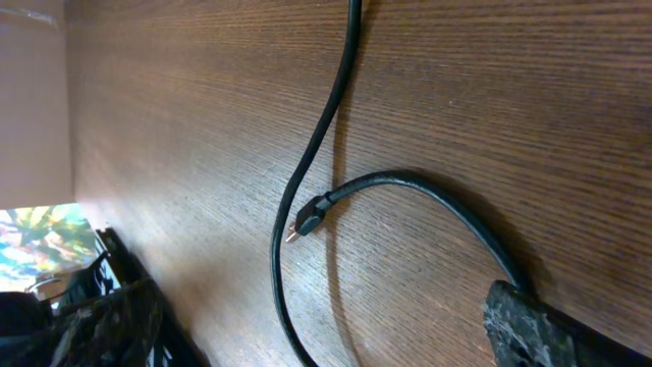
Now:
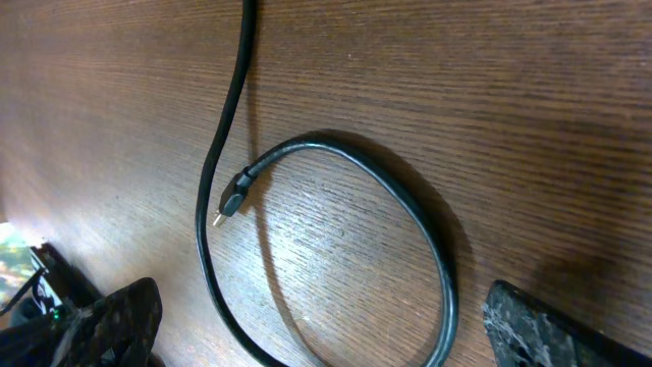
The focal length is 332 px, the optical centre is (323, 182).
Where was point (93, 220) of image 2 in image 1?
[158, 215]
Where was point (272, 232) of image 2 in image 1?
[342, 256]
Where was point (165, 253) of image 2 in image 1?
[227, 257]
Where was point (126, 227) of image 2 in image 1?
[191, 227]
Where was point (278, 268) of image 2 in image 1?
[344, 291]
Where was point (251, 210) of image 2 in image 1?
[323, 232]
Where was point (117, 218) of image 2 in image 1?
[183, 217]
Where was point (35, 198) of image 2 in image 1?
[105, 186]
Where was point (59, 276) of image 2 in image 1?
[118, 261]
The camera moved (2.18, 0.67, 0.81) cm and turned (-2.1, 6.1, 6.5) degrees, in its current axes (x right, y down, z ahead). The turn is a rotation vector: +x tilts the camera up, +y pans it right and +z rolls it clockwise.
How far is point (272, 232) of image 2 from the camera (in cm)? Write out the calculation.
In image 1: (342, 256)
Lens distortion: small
With the camera's turn undone = (342, 256) rotated by (2.1, -6.1, -6.5) degrees = (314, 243)
Parallax in x = 314 - 272 = 42 px
Pixels from centre = 314 - 323 = -9 px
Depth = (focal length * move right - pixels from centre * move ahead) / parallax = (332 * 2.18 - (-9) * 0.81) / 42 = (723.76 - (-7.29)) / 42 = 731.05 / 42 = 17.4 cm
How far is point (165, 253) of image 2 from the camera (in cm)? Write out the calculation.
In image 1: (227, 257)
Lens distortion: small
With the camera's turn undone = (227, 257) rotated by (2.1, -6.1, -6.5) degrees = (197, 259)
Parallax in x = 197 - 165 = 32 px
Pixels from centre = 197 - 323 = -126 px
Depth = (focal length * move right - pixels from centre * move ahead) / parallax = (332 * 2.18 - (-126) * 0.81) / 32 = (723.76 - (-102.06)) / 32 = 825.82 / 32 = 25.8 cm
